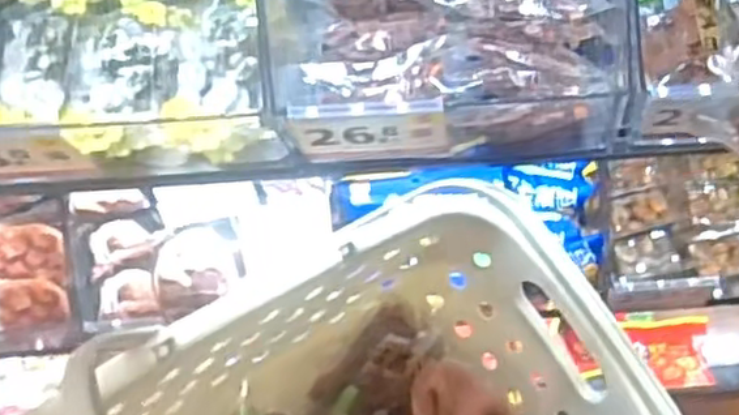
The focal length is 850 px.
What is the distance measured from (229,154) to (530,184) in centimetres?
25.8

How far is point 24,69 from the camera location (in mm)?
623

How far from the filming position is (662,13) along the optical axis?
57.3 centimetres

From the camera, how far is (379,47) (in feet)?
1.811

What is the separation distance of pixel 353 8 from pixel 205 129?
0.125 meters

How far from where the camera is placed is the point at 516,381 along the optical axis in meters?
0.606

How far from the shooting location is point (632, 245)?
74.6 centimetres

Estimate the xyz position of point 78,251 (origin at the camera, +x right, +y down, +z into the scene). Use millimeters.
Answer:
(-227, 32, 776)

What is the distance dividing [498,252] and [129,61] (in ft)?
0.919

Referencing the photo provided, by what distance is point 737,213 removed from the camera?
73.4 cm

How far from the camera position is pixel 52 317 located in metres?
0.798

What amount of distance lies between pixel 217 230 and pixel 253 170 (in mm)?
128

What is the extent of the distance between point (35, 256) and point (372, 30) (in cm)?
37.0

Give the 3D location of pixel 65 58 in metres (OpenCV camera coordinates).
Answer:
(-0.194, -0.102, 0.617)

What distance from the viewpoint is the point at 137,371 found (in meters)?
0.416

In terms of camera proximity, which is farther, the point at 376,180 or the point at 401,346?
the point at 376,180

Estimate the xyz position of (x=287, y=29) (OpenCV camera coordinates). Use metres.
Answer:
(-0.053, -0.123, 0.602)

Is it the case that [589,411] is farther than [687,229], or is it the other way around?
[687,229]

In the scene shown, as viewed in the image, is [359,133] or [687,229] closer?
[359,133]

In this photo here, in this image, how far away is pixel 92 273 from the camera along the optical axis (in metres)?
0.778

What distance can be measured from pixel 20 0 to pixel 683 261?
57.2 centimetres
